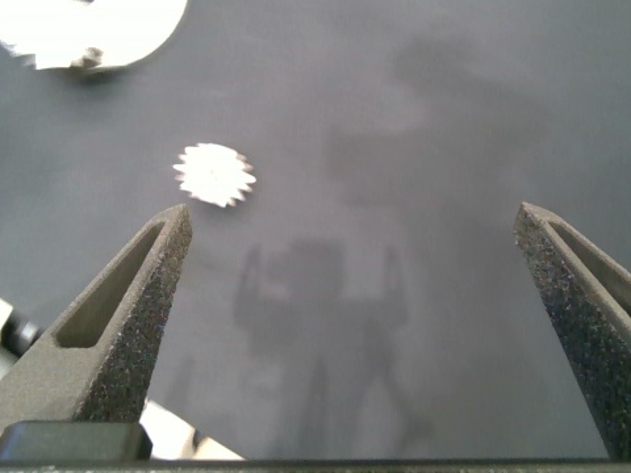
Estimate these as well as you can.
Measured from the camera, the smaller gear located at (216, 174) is 11.8 inches away.
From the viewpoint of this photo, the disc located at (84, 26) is 12.7 inches away.
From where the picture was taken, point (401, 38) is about 12.9 inches away.
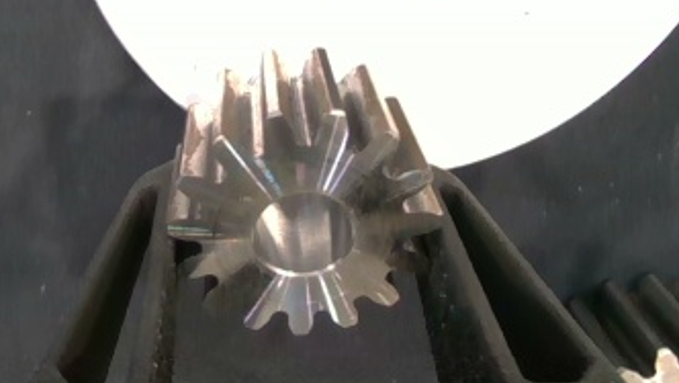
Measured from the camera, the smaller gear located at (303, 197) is 4.0 inches away.
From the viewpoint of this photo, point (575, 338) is 3.4 inches away.
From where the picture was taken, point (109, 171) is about 6.4 inches away.
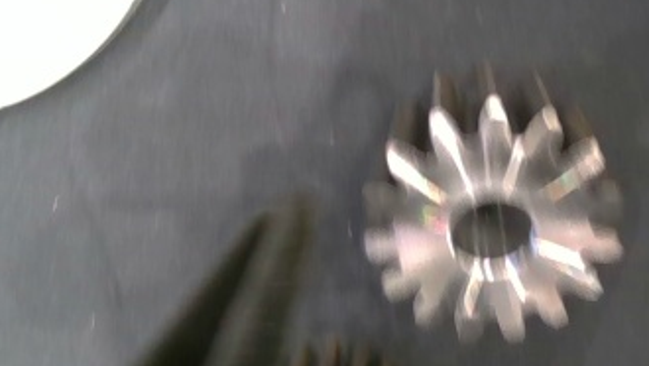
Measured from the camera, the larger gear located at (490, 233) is 4.5 inches away.
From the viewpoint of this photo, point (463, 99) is 5.3 inches away.
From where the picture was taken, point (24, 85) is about 5.9 inches away.
